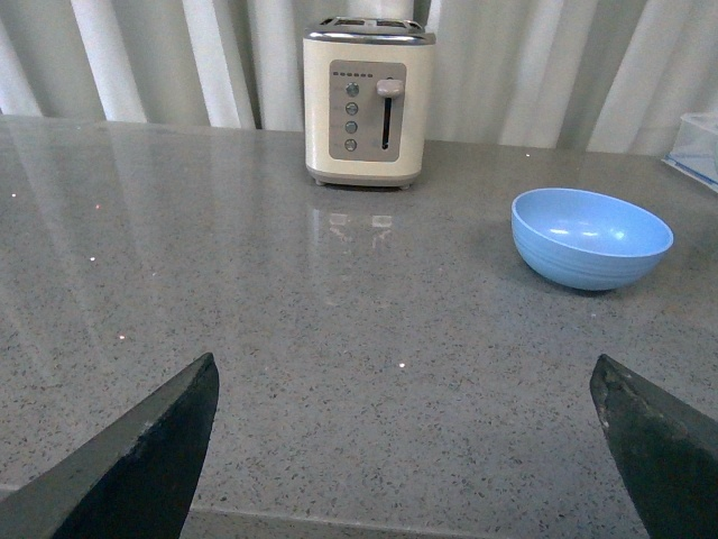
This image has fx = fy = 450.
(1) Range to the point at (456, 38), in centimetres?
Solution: 68.7 centimetres.
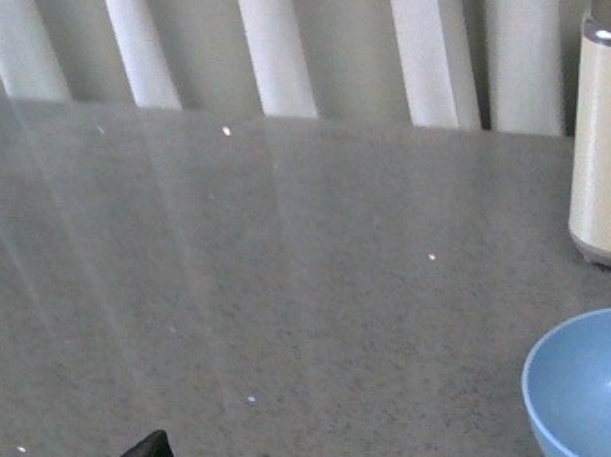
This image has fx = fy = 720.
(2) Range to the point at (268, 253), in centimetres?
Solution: 64.8 centimetres.
